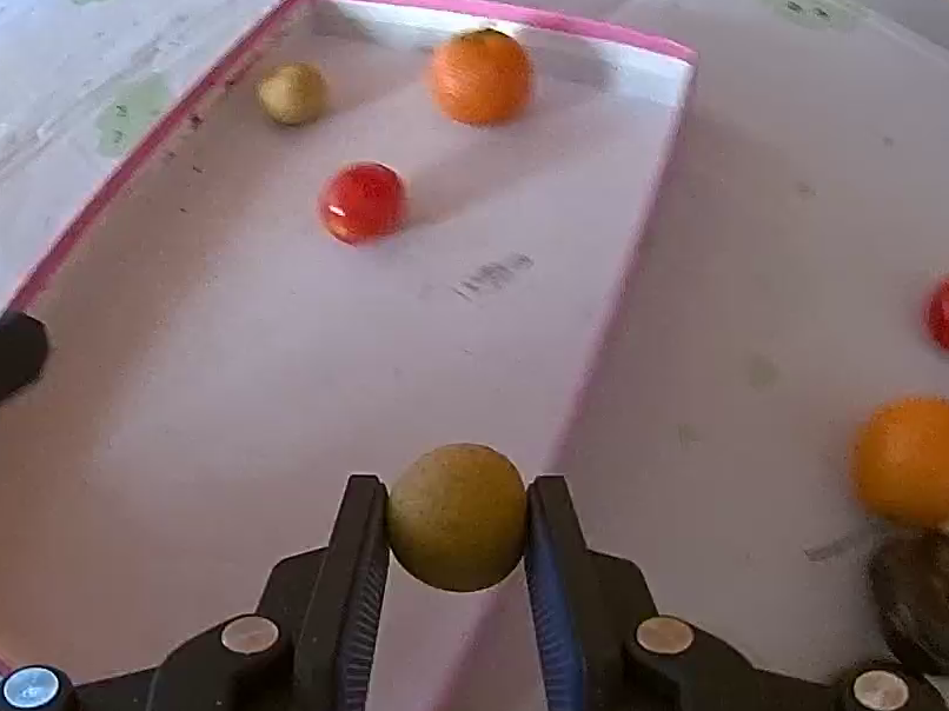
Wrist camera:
Length of the straight line joining the dark brown wrinkled fruit seen at <942, 602> and the red tomato seen at <365, 201>?
Answer: 8.4 inches.
Determine the physical width of the red tomato.
Answer: 1.2 inches.
how far the yellow-green round fruit seen at <456, 516> from the pale green fruit seen at <291, 95>
Answer: 8.4 inches.
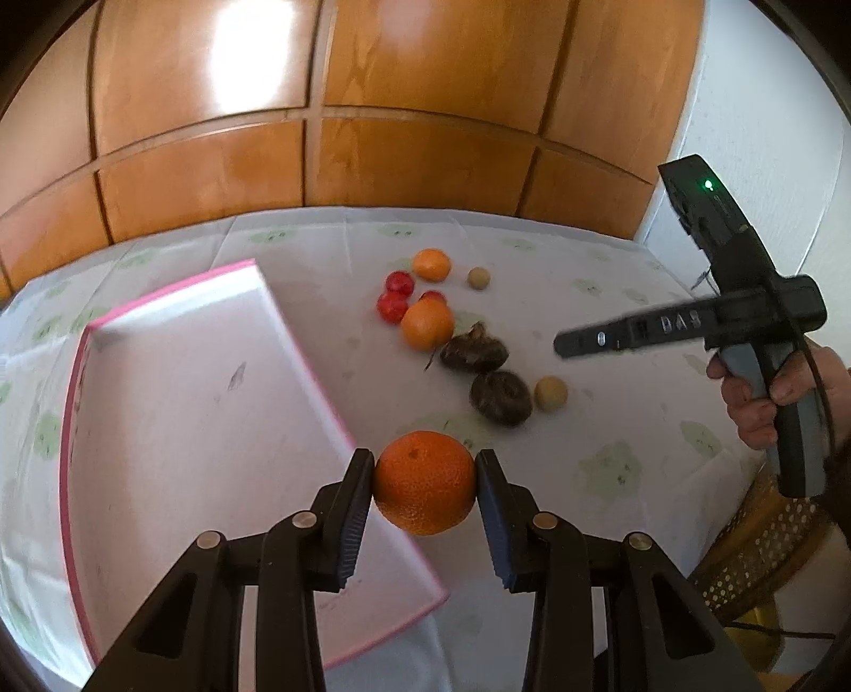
Length of the straight line joining the small round fruit seen at <479, 277> and the tray seen at <176, 405>?
Answer: 11.9 inches.
Determine the physical width of the mandarin.
Answer: 1.5 inches.
how far the mandarin seen at <431, 264> from the worktop seen at <611, 390>
Answer: 8.4 inches.
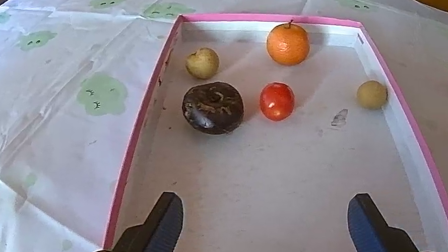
Length of the straight line joining the pink-rimmed tray seen at <283, 200> and the dark wrinkled fruit seen at <212, 108>?
Answer: 2.9 inches.
Determine the physical width of the tomato.
Answer: 1.0 inches.
how far the tomato seen at <277, 101> from the pale pear-like fruit seen at <202, 61>
Answer: 2.9 inches.
